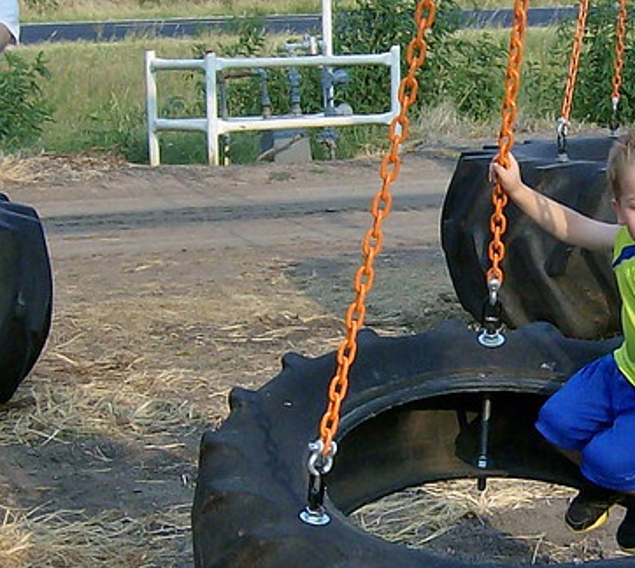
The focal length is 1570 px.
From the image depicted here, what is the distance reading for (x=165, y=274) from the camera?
7.95 metres

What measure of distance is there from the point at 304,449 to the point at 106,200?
24.0 feet

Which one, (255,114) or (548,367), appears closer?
(548,367)

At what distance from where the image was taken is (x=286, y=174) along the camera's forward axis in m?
11.3

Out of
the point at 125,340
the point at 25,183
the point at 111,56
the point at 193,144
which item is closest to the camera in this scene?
the point at 125,340

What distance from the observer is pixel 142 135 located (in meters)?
12.7

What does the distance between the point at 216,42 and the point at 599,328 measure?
14.7 m

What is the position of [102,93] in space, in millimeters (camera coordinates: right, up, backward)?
(-2259, 2001, -16300)

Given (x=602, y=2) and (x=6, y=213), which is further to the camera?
(x=602, y=2)

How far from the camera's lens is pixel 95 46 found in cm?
2212

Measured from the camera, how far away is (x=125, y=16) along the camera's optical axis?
97.2ft

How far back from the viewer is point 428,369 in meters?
3.73

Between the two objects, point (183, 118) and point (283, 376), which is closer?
point (283, 376)

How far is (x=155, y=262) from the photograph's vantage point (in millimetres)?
8270

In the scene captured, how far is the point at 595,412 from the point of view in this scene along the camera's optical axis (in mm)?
3580

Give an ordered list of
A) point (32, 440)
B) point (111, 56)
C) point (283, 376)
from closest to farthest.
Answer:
1. point (283, 376)
2. point (32, 440)
3. point (111, 56)

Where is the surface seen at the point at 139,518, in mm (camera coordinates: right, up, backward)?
(-499, -654, -4395)

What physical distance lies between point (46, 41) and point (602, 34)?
43.3 feet

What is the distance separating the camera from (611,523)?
4424 mm

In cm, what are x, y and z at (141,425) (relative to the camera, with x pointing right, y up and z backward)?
(-59, -48, -528)

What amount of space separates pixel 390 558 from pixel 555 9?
30033 millimetres

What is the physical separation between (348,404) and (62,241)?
552cm

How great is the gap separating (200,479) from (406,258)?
5.17 meters
